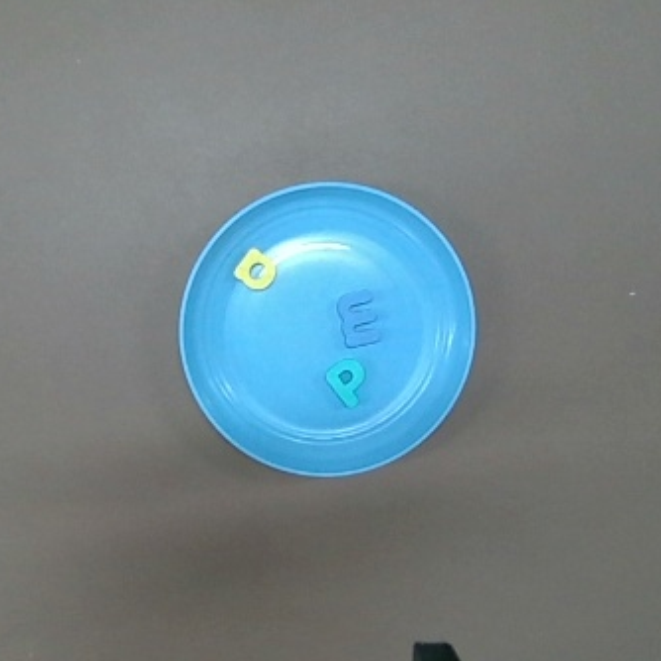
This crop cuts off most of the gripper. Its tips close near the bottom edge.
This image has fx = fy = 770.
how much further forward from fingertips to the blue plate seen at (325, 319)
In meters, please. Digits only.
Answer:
0.371
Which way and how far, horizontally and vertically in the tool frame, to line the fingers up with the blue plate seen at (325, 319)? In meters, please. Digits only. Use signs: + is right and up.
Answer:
+0.070, +0.064
